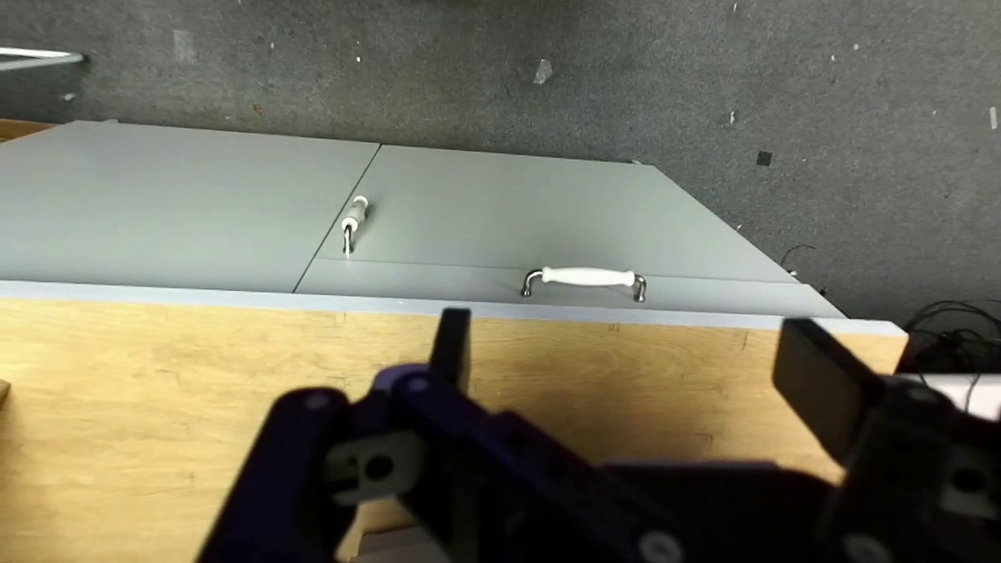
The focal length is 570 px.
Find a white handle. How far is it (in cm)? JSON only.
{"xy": [589, 277], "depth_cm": 58.7}
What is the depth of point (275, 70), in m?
1.210
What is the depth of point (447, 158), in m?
1.034
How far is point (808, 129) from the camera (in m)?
1.344
